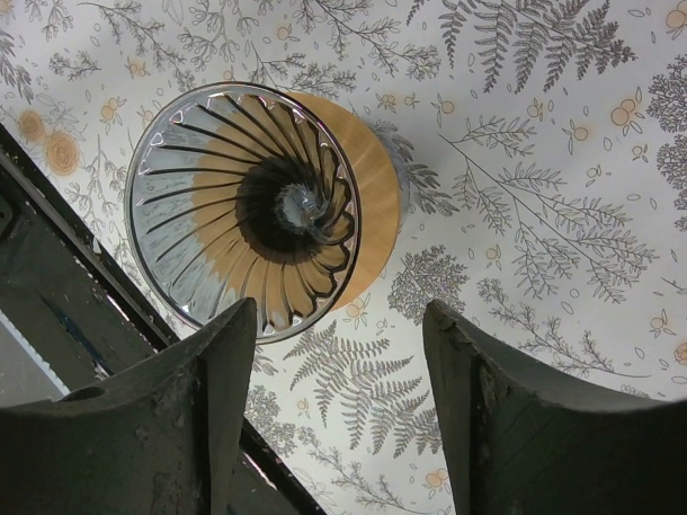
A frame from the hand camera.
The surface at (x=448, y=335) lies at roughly 4.5 inches from the camera.
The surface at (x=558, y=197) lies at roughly 11.7 inches from the camera.
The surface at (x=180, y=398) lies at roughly 3.2 inches from the camera.
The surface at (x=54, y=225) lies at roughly 16.7 inches from the camera.
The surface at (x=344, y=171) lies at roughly 6.7 inches from the camera.
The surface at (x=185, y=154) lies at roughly 8.0 inches from the camera.
